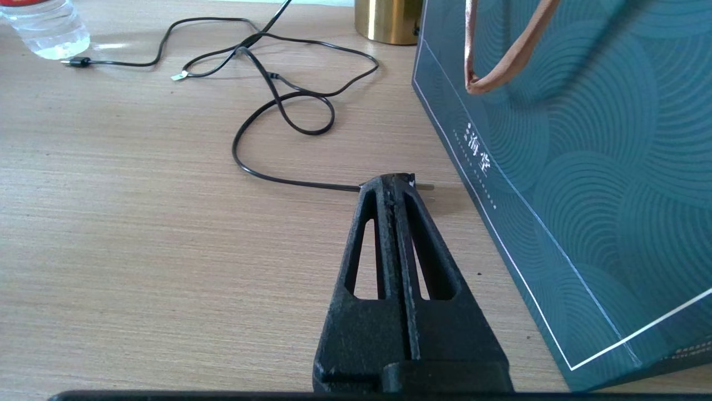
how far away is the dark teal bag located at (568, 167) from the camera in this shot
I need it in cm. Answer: 18.0
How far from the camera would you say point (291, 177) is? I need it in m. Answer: 0.305
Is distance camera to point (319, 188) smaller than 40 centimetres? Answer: yes
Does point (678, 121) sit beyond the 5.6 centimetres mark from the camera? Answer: yes
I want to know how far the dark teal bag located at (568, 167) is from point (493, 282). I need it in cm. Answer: 9.8
